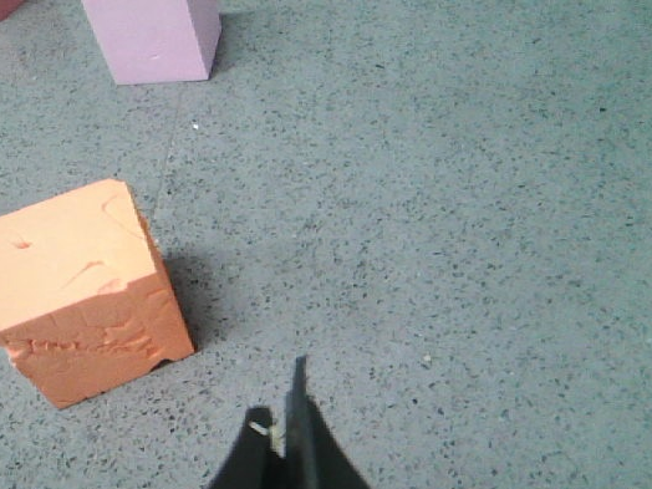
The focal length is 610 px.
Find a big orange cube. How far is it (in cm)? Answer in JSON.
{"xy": [81, 307], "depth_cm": 22.3}
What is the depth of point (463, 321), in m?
0.262
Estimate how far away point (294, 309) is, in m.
0.278
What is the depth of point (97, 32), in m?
0.374
